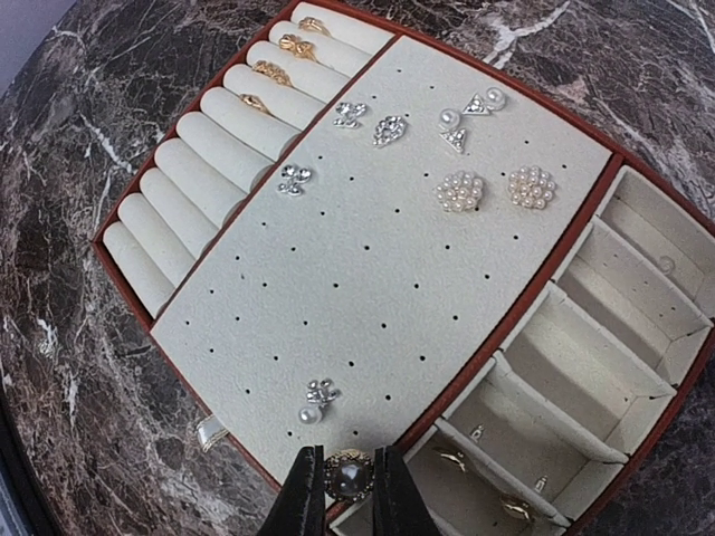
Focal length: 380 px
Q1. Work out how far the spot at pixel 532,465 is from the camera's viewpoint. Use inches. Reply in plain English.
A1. About 3.9 inches.

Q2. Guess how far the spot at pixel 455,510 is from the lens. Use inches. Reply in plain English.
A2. I'd say 4.0 inches.

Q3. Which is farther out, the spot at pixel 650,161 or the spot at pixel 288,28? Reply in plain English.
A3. That's the spot at pixel 288,28.

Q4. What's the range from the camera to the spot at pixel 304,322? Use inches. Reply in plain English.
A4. 4.5 inches from the camera.

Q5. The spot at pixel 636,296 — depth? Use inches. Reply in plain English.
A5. Around 3.9 inches.

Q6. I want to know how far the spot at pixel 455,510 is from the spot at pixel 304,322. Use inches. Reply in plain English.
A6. About 3.1 inches.

